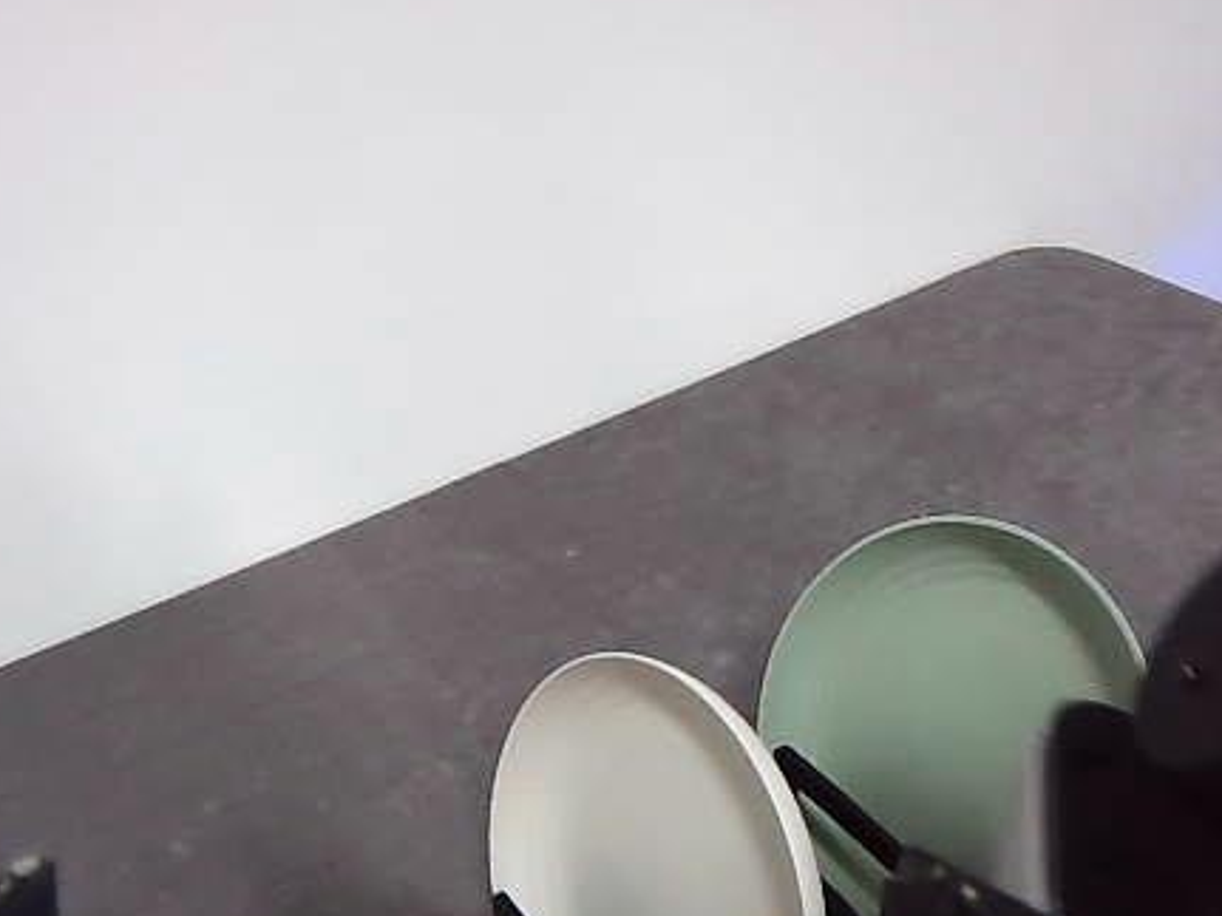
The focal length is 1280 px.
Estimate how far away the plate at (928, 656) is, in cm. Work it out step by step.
Real size ≈ 14.8 cm
Edge pixels: (881, 823), (1021, 528)
Apparent size = √((1021 − 881)² + (823 − 528)²) = 327 px
Depth = focal length × real size ÷ apparent size = 1280 × 14.8 ÷ 327 = 57.9 cm
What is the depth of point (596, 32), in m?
0.819
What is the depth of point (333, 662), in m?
0.831
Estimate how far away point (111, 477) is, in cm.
83.5
